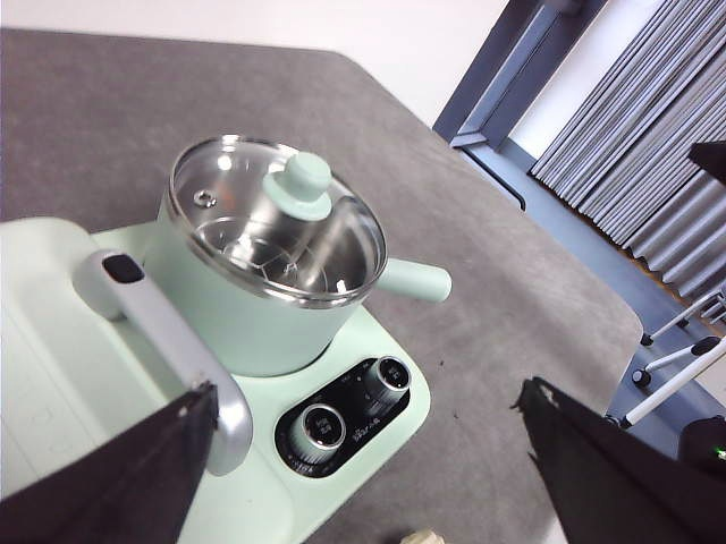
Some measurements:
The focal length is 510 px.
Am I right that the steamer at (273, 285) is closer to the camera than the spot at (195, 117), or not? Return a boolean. true
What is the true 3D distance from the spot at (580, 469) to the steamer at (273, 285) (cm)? It's about 23.3 cm.
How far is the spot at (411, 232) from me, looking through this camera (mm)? Approximately 713 mm.
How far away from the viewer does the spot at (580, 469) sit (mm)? It's 94 mm away.
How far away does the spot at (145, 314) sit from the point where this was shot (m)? Somewhere near 0.271 m.
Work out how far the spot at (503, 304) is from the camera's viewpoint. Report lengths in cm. 69.7 cm.
